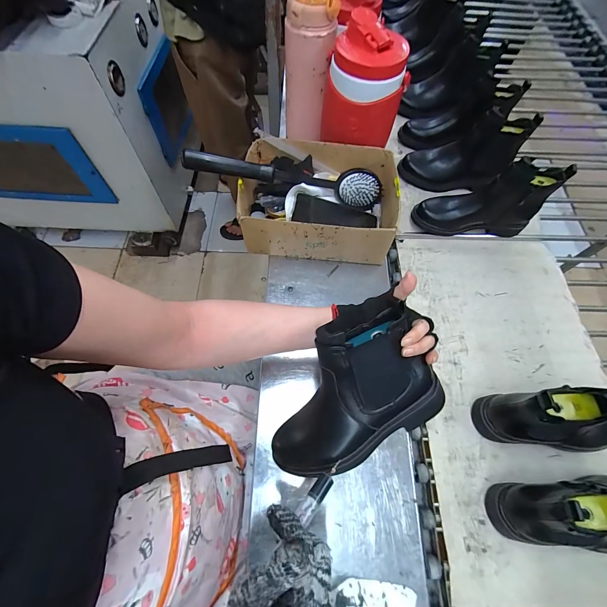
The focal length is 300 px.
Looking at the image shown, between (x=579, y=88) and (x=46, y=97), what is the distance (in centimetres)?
154.6

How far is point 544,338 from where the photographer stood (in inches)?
21.76

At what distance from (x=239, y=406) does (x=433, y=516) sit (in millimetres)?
327

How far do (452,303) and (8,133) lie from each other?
4.416 feet

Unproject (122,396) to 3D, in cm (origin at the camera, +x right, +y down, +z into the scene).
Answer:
(-21.9, 11.2, 36.4)

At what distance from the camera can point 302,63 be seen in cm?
56.4

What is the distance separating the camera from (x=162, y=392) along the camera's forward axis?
41.8 cm

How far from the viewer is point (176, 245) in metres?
1.39

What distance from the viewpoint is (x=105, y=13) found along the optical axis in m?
0.84

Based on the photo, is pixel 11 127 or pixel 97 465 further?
pixel 11 127

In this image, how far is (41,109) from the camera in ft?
2.87

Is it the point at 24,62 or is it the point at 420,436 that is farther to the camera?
the point at 24,62

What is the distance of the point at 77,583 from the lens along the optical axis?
18.1 centimetres

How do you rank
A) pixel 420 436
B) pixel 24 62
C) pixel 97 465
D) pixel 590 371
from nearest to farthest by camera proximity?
pixel 97 465 → pixel 420 436 → pixel 590 371 → pixel 24 62

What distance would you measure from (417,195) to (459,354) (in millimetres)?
375

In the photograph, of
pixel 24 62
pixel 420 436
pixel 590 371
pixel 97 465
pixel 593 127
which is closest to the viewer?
pixel 97 465

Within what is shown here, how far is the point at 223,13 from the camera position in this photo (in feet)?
2.39

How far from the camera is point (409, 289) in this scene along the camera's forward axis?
0.34m

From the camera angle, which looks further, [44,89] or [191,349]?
[44,89]

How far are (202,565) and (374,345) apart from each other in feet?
1.01

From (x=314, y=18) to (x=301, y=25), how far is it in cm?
2.4

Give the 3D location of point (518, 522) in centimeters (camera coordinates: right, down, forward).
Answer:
(27.8, 28.3, 38.9)

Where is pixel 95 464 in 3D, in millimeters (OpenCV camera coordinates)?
(-166, 129, 241)
